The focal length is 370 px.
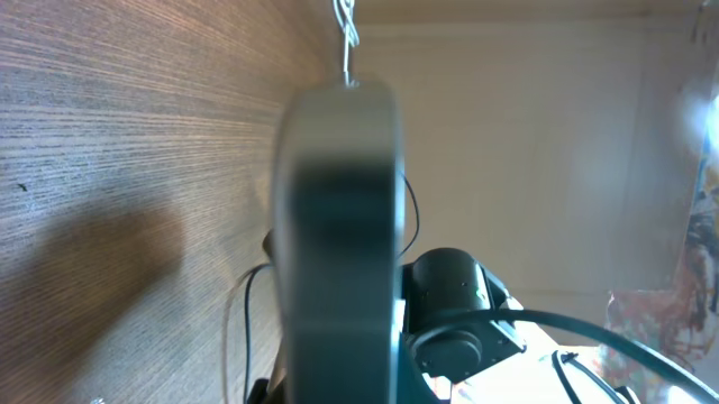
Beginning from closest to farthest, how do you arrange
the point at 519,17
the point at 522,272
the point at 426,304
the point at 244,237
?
1. the point at 426,304
2. the point at 244,237
3. the point at 519,17
4. the point at 522,272

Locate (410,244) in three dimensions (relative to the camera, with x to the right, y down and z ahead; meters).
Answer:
(0.126, 0.103, 0.915)

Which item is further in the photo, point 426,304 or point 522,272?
point 522,272

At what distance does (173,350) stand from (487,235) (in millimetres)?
784

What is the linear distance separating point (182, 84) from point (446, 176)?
2.340ft

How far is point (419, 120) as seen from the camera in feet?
2.80

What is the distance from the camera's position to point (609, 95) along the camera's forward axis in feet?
2.62

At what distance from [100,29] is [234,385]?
11.54 inches

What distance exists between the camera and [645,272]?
0.87 meters

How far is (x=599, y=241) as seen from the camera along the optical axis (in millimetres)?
868

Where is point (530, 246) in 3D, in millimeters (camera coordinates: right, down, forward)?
(416, 106, 887)

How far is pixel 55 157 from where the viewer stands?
154mm

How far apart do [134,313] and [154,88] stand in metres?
0.13

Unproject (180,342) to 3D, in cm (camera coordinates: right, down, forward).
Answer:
(-12.2, 9.5, 24.6)

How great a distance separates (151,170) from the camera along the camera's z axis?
8.29 inches

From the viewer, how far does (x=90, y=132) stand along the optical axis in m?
0.17

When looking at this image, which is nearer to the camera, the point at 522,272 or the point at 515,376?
the point at 515,376

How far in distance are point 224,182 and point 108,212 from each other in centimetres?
11.7

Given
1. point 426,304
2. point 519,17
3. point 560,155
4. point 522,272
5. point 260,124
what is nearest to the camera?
point 426,304

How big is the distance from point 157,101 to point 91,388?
0.513 ft

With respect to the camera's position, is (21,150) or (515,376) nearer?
(21,150)

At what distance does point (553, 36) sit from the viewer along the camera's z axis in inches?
30.92

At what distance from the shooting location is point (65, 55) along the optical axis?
6.14 inches
